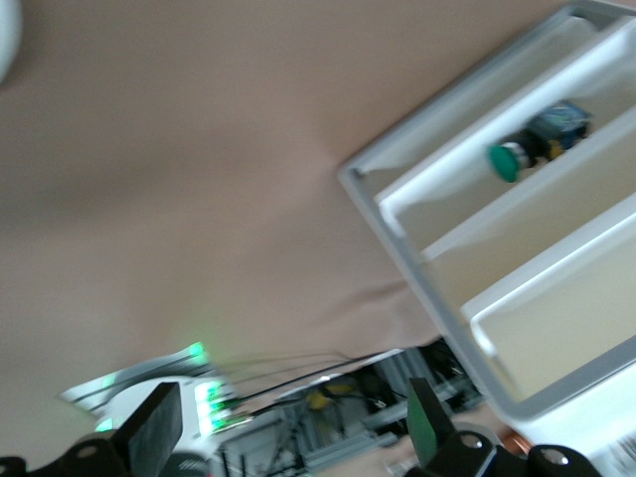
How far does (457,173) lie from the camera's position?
1.152 feet

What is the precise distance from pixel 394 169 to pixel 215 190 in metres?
0.18

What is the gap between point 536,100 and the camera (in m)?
0.32

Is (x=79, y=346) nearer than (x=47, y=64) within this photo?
No

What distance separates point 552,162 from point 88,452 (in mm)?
325

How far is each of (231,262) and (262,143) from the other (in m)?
0.16

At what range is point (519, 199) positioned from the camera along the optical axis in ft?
0.97

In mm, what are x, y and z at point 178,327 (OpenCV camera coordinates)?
(-192, 114, 517)

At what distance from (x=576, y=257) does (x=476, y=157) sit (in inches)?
4.96

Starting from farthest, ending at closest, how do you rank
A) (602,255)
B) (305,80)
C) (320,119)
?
(320,119) > (305,80) > (602,255)

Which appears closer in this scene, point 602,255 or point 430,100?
point 602,255

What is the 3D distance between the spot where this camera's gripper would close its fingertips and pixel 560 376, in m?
0.18

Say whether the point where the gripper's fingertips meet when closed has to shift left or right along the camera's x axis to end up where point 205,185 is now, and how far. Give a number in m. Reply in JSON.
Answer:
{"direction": "left", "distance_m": 0.105}

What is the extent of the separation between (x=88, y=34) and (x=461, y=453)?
0.33 meters

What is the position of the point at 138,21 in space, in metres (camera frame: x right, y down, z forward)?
(-0.131, -0.159, 0.274)

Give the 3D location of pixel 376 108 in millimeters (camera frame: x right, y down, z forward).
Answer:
(55, -134, 384)

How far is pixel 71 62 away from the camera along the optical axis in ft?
0.91

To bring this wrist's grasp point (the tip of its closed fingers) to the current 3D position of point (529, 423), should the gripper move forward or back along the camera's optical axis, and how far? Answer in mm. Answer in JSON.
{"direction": "forward", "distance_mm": 57}

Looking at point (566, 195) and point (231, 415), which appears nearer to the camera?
point (566, 195)

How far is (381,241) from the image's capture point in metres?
0.53

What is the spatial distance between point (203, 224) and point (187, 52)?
174 millimetres

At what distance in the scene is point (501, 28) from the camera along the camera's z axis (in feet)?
1.20

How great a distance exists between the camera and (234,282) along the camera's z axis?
49.1cm

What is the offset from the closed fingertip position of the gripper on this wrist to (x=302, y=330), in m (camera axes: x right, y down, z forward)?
(-0.019, 0.079, 0.456)

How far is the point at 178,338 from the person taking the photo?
1.747ft

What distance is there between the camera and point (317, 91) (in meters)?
0.35

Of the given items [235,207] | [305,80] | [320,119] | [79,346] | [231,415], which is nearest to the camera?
[305,80]
